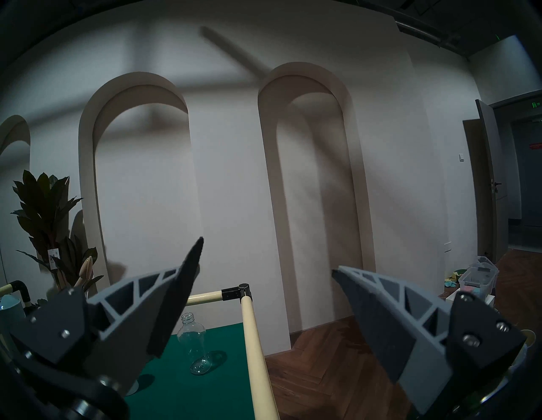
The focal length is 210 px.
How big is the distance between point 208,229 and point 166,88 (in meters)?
1.152

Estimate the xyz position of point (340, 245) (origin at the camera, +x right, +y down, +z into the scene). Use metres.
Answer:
(0.632, 0.312, 1.773)

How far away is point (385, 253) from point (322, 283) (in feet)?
1.898

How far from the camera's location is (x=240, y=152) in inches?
56.19

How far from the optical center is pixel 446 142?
2.078 meters

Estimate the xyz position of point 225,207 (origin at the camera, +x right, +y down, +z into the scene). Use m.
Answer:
(-0.290, -0.013, 1.410)

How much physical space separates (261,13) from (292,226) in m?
1.806

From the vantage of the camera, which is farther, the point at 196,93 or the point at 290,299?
the point at 290,299

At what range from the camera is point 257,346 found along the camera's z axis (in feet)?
1.075

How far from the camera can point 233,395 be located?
1.123 ft

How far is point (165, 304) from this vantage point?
82 mm

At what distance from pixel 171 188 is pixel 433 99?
2.980m

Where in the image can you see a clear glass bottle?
[195, 343]

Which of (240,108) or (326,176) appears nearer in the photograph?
(240,108)

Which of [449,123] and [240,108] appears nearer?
[240,108]

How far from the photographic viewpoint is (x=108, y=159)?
4.648 ft

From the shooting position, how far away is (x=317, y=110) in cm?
174.5

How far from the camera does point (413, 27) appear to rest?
6.601 feet
